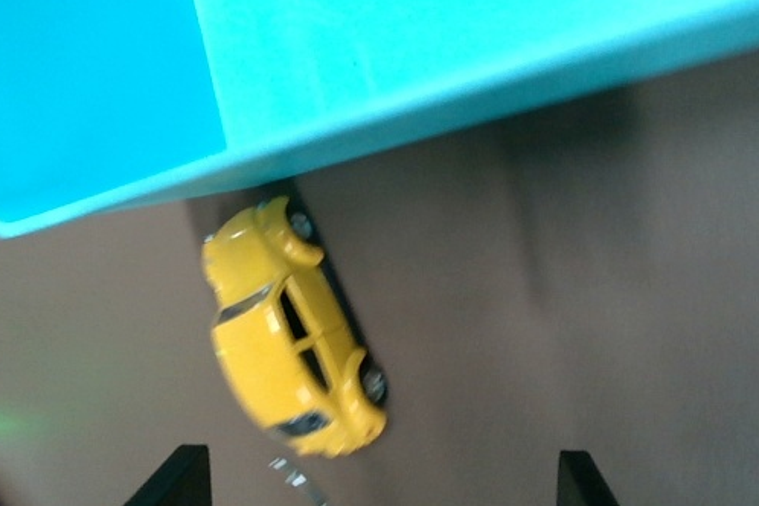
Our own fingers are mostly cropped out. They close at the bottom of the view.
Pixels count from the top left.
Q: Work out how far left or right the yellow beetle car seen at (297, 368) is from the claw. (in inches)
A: Left: 1.4 inches
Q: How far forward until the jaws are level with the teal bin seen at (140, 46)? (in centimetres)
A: 7.3 centimetres
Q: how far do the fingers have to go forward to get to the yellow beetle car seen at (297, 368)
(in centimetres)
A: 5.4 centimetres
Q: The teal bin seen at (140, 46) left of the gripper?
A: Yes
